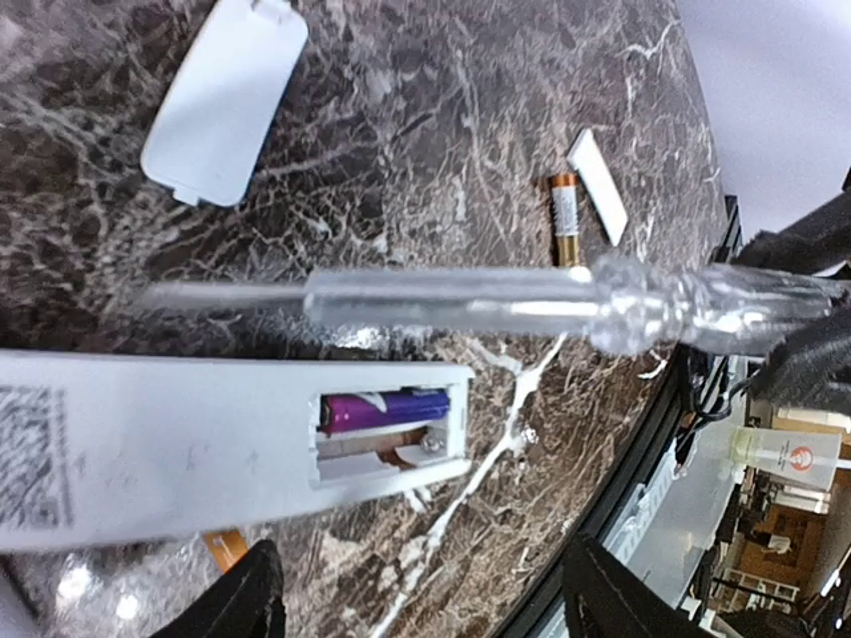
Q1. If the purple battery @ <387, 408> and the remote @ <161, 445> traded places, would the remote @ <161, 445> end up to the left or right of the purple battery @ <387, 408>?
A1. Right.

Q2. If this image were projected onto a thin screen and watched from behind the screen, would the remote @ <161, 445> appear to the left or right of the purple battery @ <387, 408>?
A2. Right.

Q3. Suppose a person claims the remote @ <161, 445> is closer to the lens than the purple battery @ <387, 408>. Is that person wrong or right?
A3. Right.

